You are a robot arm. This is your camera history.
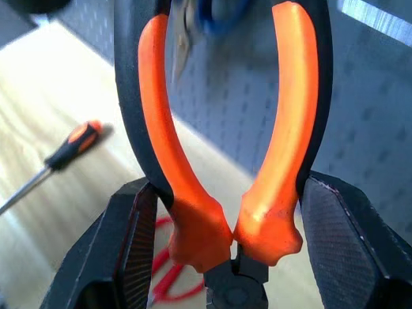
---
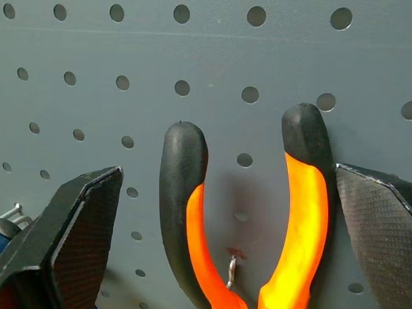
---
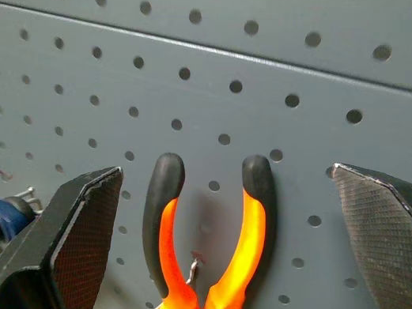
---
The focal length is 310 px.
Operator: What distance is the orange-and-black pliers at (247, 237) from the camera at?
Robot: Approx. 0.144 m.
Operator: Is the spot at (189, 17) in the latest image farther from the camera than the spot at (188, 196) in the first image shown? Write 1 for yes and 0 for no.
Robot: 1
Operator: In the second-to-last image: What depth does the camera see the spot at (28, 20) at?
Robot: Approx. 0.135 m.
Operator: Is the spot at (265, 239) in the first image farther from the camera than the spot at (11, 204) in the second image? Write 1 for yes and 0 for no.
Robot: 0
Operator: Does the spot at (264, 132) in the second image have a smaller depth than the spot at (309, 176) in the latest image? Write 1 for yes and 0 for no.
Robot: 1
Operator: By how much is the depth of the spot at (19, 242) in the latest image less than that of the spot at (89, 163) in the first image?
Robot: 0.343 m.
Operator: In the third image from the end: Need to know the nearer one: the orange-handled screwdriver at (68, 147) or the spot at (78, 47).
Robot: The orange-handled screwdriver at (68, 147).
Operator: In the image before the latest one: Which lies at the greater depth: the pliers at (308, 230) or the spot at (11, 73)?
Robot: The spot at (11, 73).
